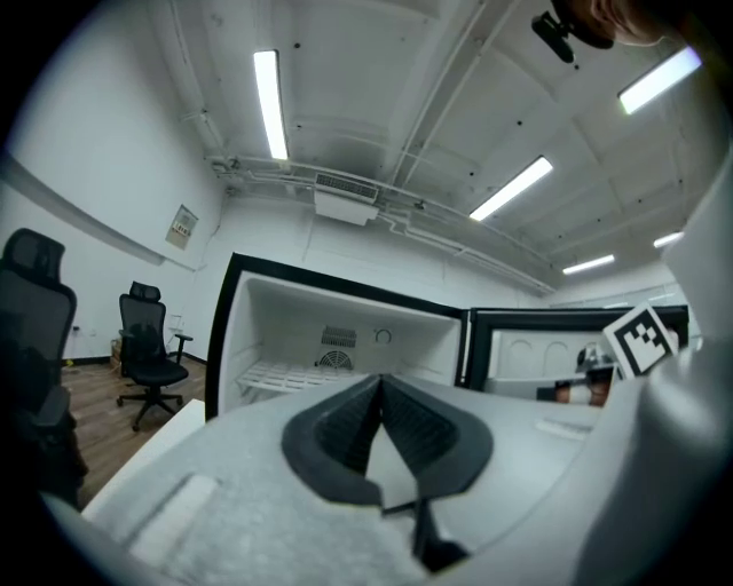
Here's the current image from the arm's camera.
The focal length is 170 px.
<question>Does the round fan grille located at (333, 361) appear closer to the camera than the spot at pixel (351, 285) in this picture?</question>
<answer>no</answer>
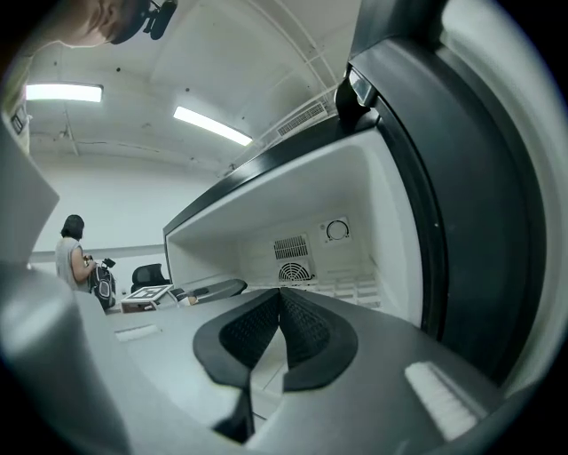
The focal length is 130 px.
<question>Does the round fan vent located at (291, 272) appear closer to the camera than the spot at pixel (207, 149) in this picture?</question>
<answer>yes</answer>
